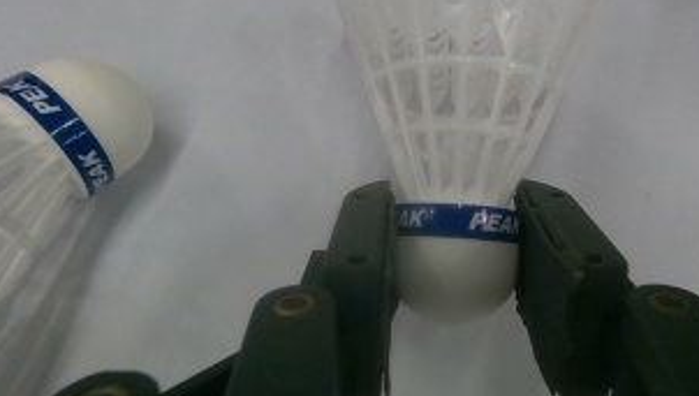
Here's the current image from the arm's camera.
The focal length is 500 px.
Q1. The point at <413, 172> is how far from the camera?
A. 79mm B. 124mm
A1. A

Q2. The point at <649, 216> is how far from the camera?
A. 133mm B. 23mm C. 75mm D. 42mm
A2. A

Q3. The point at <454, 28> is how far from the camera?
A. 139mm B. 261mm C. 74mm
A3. C

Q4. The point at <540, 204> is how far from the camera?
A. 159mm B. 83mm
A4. B

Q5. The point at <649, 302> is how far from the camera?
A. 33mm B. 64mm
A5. B

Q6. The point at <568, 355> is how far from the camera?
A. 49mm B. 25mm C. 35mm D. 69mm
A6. D

